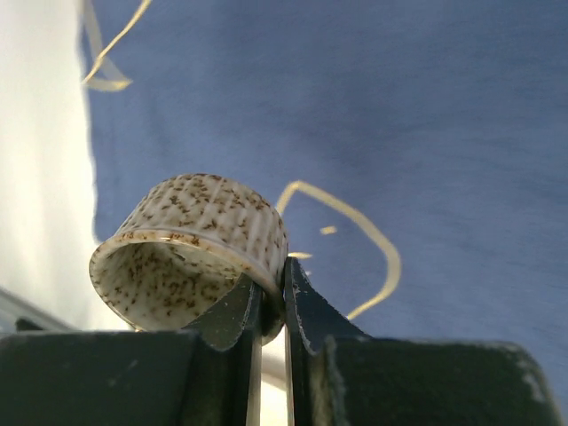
Measured from the camera, the closer of point column 99, row 19 and point column 375, row 39 is point column 375, row 39.
The estimated depth of point column 92, row 168 from the camera is 36.5 cm.
The distance from the camera to point column 322, row 18 exceeds that to point column 163, row 272 by 8.1 cm.
Point column 99, row 19 and point column 534, row 336 sit about 43.5 cm from each other.
The Euclidean distance from point column 375, row 39 to point column 92, row 168 measures 30.4 cm.
Measured in 3D, the distance from point column 282, row 143 to point column 163, row 272 is 15.9 cm.
The distance between the lens and point column 534, row 336 is 26.3 cm.
